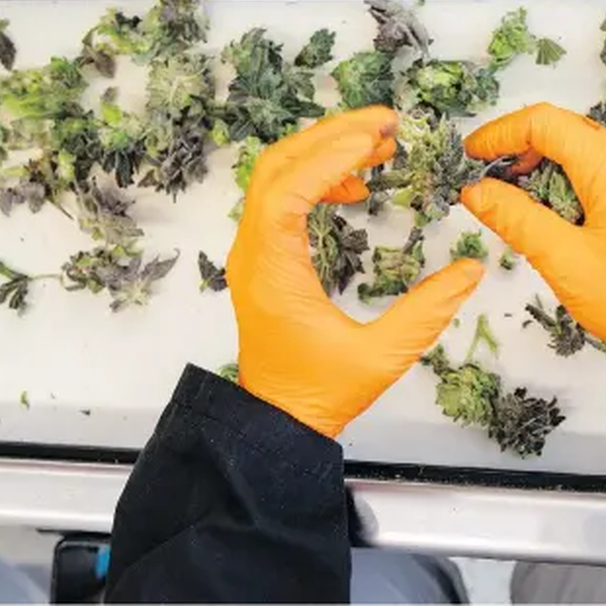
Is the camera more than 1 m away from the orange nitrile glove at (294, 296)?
No.
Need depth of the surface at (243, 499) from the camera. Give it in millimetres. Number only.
738
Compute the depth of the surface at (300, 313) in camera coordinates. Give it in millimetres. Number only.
774
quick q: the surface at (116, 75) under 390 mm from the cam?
No.
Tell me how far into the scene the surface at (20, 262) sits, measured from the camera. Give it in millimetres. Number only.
890
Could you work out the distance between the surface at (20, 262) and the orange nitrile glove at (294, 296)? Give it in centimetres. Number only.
21.2
